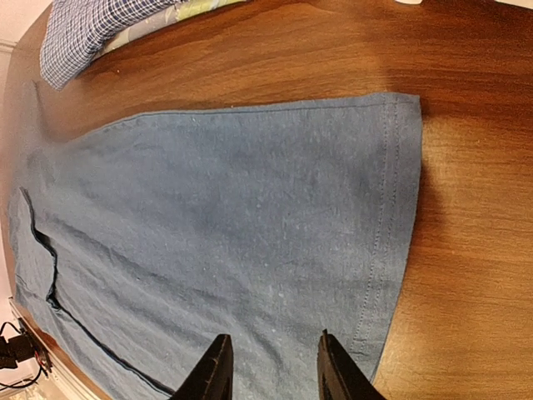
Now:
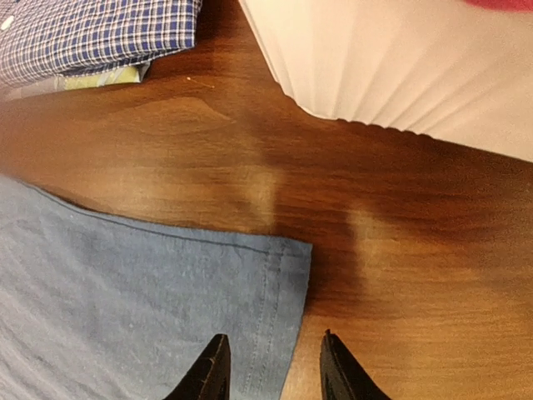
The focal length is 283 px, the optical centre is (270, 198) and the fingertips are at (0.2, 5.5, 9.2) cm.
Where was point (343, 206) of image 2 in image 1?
[440, 65]
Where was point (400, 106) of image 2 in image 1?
out of view
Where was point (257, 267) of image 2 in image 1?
[377, 118]
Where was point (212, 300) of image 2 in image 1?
[338, 159]
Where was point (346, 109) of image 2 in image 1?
out of view
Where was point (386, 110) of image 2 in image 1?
out of view
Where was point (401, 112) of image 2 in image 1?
out of view
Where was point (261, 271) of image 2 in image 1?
[381, 120]
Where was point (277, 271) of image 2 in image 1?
[394, 117]
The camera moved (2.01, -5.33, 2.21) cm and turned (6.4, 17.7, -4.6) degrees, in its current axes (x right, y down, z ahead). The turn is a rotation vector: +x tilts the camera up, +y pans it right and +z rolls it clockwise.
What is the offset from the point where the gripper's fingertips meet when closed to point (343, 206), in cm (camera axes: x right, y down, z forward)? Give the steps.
Same point in image 1: (440, 65)
Lens distortion: too large to triangulate
Estimated depth ~ 12.8 cm
Right of the camera = (x - centre x) * depth / focal length = (343 - 270) * 12.8 / 283 = 3.3 cm
Down from the camera = (y - centre y) * depth / focal length = (206 - 198) * 12.8 / 283 = 0.4 cm
Offset = (right, down, depth) - fingertips = (3.3, 0.4, 12.8) - (0.2, 5.5, 9.2) = (3.1, -5.1, 3.6) cm
Between the fingers? no
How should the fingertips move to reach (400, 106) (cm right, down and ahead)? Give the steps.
Same point in image 1: out of view, so can't triangulate
Estimated depth ~ 9.3 cm
Right of the camera ~ 4.8 cm
Down from the camera ~ -3.4 cm
Offset = (right, down, depth) - fingertips = (4.8, -3.4, 9.3) - (0.2, 5.5, 9.2) = (4.6, -8.9, 0.1) cm
Between the fingers? no
